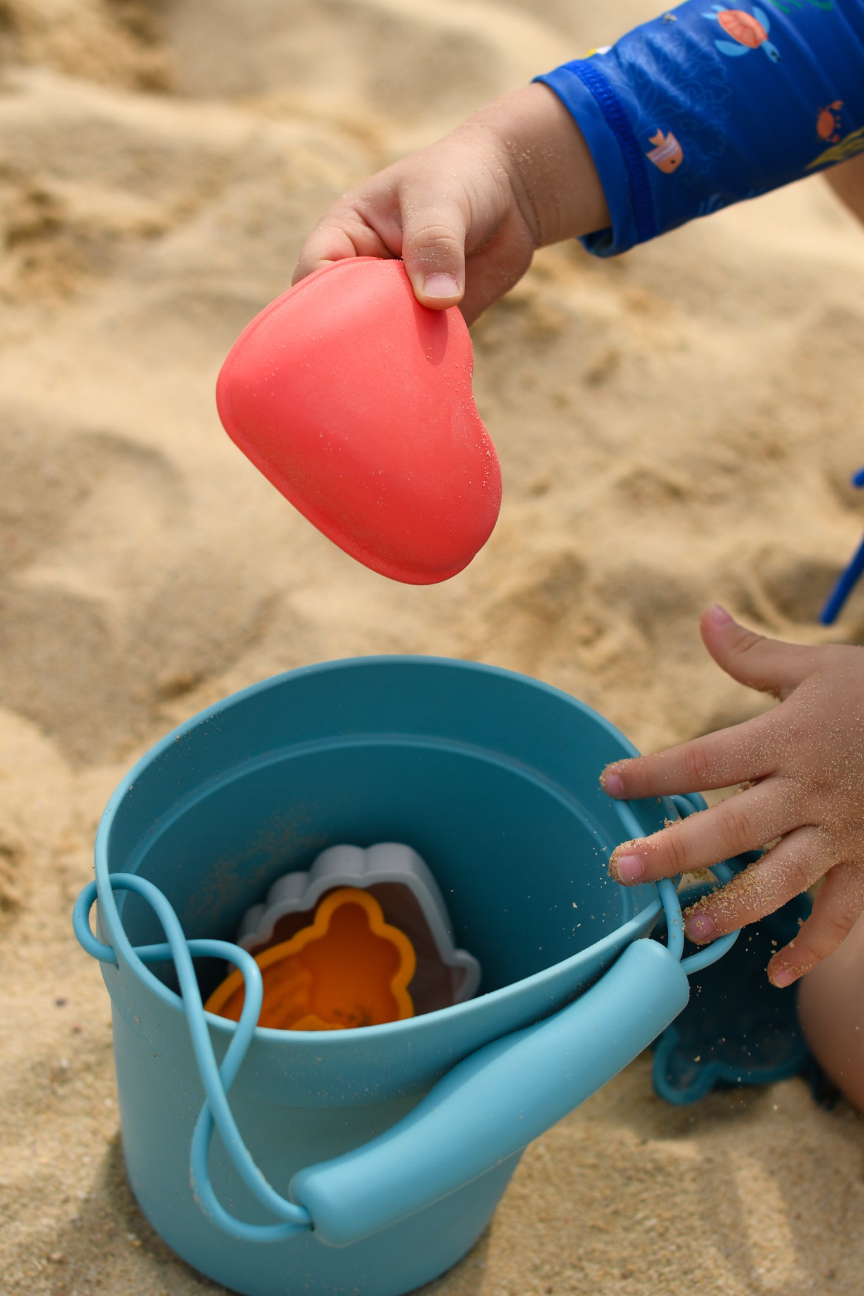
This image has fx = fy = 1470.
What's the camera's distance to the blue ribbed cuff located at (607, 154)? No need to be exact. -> roughly 54 centimeters
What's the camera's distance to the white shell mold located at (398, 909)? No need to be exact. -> roughly 53 centimeters
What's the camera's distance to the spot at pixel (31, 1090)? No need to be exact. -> roughly 51 centimeters
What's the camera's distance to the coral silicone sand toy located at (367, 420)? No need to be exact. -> roughly 41 centimeters
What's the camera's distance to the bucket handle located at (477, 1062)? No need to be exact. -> roughly 39 centimeters
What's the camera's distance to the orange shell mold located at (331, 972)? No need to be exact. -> roughly 52 centimeters
